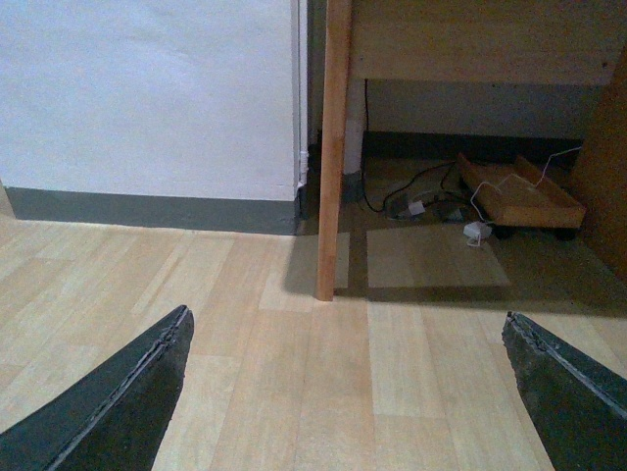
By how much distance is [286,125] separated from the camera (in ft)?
3.16

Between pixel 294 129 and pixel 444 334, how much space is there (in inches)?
23.23

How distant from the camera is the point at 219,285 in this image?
3.116 ft

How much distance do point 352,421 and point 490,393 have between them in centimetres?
25.5

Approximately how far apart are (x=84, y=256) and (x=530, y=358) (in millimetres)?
1157

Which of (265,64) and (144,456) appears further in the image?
(265,64)

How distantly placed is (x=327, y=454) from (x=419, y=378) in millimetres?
226

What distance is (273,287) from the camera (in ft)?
3.11

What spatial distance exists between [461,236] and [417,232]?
0.13 m

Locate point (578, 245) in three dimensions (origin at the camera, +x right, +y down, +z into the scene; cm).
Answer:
(77.5, 1.4, 113.2)

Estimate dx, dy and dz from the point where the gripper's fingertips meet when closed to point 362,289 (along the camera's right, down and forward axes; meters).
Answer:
(0.111, 0.096, 0.840)

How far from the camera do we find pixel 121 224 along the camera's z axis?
1.16 m

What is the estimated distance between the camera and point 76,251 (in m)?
1.05

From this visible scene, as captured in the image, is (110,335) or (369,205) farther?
(369,205)

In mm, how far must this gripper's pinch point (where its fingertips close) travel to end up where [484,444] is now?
642

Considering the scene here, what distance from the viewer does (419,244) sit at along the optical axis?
1.12 m

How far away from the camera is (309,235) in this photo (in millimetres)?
1154

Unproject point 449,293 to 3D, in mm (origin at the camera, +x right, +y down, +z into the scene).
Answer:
(327, 127, 937)

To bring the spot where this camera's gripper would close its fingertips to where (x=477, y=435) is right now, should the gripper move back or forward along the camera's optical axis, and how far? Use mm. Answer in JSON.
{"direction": "forward", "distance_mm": 520}

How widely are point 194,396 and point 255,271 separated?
0.38m

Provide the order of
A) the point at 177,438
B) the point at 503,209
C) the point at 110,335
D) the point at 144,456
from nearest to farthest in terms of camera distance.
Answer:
1. the point at 144,456
2. the point at 177,438
3. the point at 110,335
4. the point at 503,209

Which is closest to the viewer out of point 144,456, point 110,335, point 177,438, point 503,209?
point 144,456

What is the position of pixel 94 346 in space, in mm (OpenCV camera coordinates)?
(-438, 212, 778)

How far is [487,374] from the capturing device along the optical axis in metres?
0.73

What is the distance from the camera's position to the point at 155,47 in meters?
0.89

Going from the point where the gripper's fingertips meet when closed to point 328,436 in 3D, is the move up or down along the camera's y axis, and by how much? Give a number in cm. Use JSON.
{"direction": "down", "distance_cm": 29.0}

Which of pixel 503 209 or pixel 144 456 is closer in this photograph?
pixel 144 456
